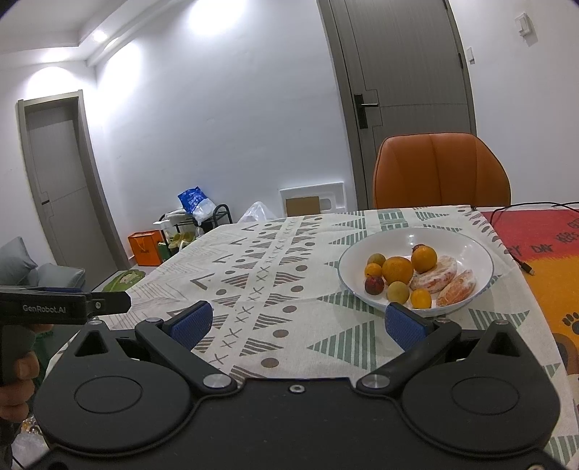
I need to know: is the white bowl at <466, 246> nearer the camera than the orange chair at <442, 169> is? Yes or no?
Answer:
Yes.
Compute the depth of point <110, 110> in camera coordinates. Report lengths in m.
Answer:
About 2.03 m.
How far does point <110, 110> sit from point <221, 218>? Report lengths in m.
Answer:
About 1.73 m.
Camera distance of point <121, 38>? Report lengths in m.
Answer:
About 1.66 m.
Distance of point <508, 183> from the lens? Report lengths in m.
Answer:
About 0.65 m.
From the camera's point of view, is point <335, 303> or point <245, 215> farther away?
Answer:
Point <245, 215>.
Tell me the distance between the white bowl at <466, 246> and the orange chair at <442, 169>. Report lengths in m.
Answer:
About 0.56 m.
